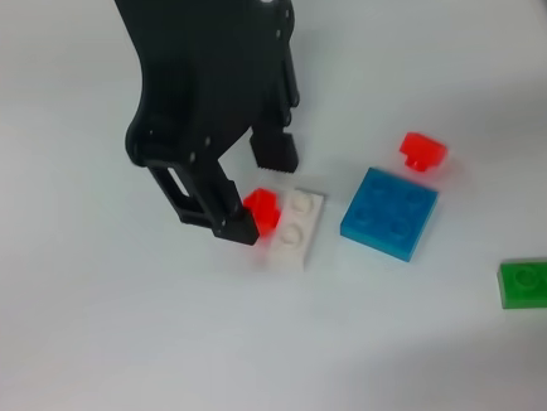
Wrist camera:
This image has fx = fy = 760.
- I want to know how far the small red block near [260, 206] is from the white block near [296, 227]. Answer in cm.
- Around 1.8 cm.
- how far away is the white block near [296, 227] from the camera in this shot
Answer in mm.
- Around 326 mm.
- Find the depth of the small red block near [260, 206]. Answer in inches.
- Around 12.8 in.
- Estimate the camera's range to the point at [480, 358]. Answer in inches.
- Around 11.7 in.
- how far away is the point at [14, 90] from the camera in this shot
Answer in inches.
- Around 15.2 in.
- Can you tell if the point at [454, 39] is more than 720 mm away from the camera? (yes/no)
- No.
